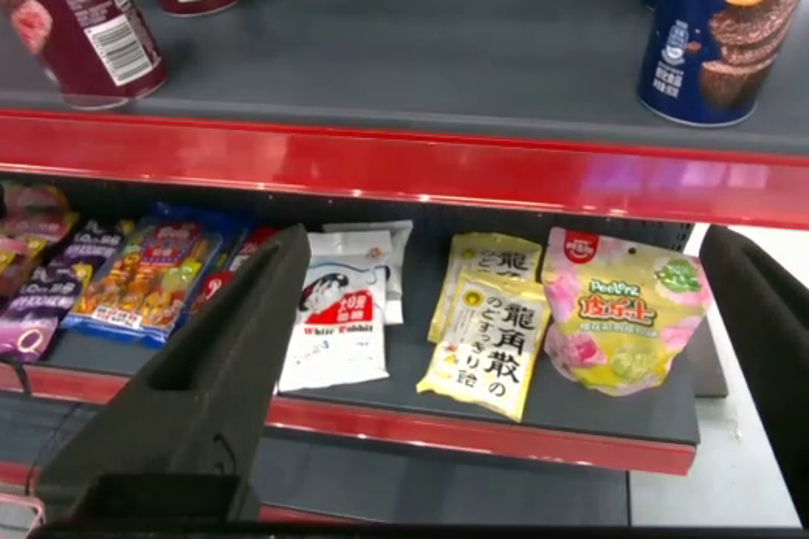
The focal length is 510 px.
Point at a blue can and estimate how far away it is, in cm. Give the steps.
Position in the image: (718, 44)
Edges: (649, 39), (775, 57)
Size in the image = √((775 - 649)² + (57 - 39)²) = 127 px
Actual size ≈ 6.1 cm
Depth = focal length · actual size / size in the image = 510 · 6.1 / 127 = 24.5 cm
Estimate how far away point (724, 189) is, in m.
0.277
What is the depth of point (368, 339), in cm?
65.7
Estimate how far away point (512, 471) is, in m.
0.969
